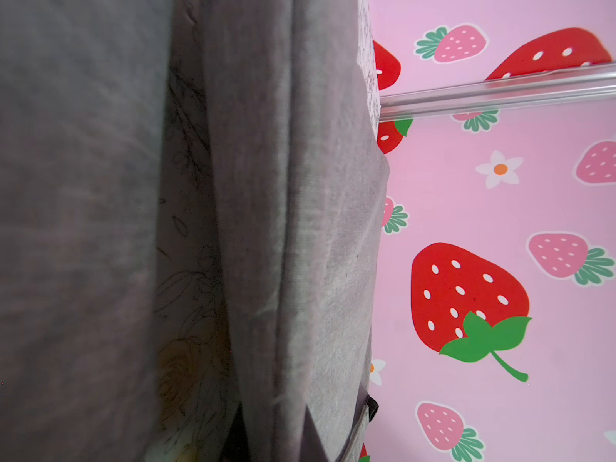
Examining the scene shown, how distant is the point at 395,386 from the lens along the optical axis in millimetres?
477

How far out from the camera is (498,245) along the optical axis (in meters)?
0.467

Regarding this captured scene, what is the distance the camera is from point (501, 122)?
500mm

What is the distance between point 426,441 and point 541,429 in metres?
0.157

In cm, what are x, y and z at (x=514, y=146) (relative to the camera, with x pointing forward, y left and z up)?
(48.7, -34.3, 13.2)

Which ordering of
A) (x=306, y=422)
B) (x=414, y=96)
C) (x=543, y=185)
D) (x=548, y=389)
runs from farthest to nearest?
(x=414, y=96) → (x=543, y=185) → (x=548, y=389) → (x=306, y=422)

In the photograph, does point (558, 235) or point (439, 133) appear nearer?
point (558, 235)

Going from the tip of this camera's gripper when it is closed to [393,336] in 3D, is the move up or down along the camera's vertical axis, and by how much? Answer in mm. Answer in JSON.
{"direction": "down", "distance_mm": 130}

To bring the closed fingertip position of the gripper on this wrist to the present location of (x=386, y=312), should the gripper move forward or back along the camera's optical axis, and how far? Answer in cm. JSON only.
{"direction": "forward", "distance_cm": 41.1}

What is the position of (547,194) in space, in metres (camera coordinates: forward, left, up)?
(0.460, -0.372, 0.053)

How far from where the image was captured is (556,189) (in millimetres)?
458

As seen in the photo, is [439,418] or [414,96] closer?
[439,418]

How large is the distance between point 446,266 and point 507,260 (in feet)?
0.276

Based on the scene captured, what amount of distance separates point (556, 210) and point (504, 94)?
19.5 cm

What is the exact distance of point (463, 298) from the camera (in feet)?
1.539

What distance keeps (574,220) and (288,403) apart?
21.86 inches

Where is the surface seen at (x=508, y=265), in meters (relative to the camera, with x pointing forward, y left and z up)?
(0.458, -0.317, -0.052)

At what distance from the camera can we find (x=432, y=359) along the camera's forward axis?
0.467m

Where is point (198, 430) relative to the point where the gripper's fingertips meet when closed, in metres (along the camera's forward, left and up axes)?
(0.002, 0.031, -0.021)

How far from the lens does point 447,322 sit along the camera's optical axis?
469 millimetres

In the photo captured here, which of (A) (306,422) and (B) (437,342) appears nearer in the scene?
(A) (306,422)

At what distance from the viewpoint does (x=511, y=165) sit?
48.3 centimetres

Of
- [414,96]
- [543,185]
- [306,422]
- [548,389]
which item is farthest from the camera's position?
[414,96]

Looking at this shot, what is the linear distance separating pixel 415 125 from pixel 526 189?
0.209 m

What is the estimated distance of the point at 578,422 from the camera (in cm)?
39.8

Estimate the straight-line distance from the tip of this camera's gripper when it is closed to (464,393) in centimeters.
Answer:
47.8

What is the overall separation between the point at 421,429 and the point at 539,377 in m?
0.189
